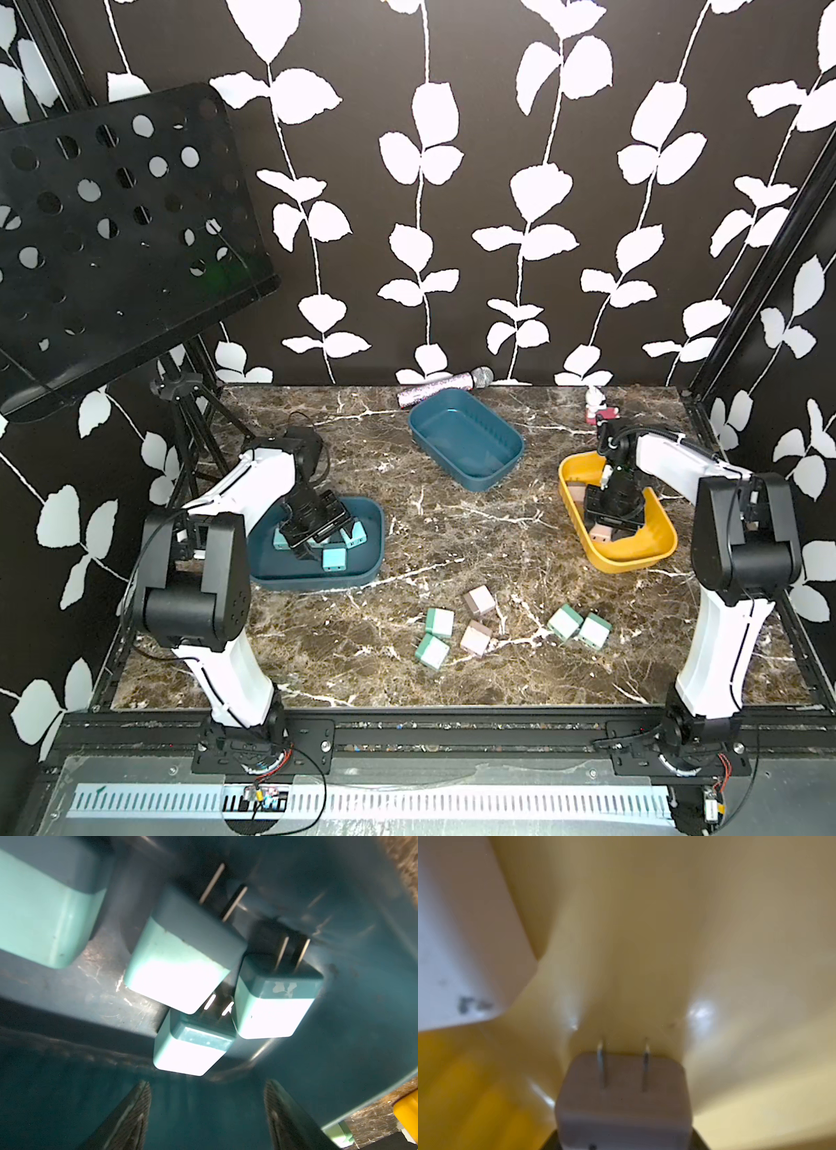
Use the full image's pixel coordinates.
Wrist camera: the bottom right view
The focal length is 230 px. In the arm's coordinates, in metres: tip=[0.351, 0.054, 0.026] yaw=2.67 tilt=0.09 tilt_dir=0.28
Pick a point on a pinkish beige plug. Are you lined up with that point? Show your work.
Pinkish beige plug: pixel (622, 1106)
Spot straight below the gripper: (621, 1136)
Offset right in the image ≈ 0.001 m
Offset up in the image ≈ 0.030 m
Image right, in the arm's axes = (cos(yaw), sin(yaw)) = (cos(2.67), sin(2.67)) = (-0.891, 0.454)
Image up, in the arm's axes = (-sin(yaw), cos(yaw)) = (-0.454, -0.891)
Move = offset right × image right + offset up × image up = 0.001 × (-0.891, 0.454) + 0.030 × (-0.454, -0.891) = (-0.015, -0.026) m
Goal = tip + move = (0.351, 0.054) + (-0.015, -0.026) = (0.336, 0.028) m
Length of the move = √((-0.015)² + (-0.026)²) = 0.030 m
Lined up (within 0.02 m)? 0.030 ≥ 0.02, so no
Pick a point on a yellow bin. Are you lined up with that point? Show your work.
Yellow bin: pixel (790, 960)
Spot straight below the gripper: (621, 1136)
Offset right in the image ≈ 0.045 m
Offset up in the image ≈ 0.071 m
Image right, in the arm's axes = (cos(yaw), sin(yaw)) = (cos(2.67), sin(2.67)) = (-0.891, 0.454)
Image up, in the arm's axes = (-sin(yaw), cos(yaw)) = (-0.454, -0.891)
Move = offset right × image right + offset up × image up = 0.045 × (-0.891, 0.454) + 0.071 × (-0.454, -0.891) = (-0.072, -0.043) m
Goal = tip + move = (0.351, 0.054) + (-0.072, -0.043) = (0.279, 0.011) m
Length of the move = √((-0.072)² + (-0.043)²) = 0.084 m
Lined up (within 0.02 m)? 0.084 ≥ 0.02, so no
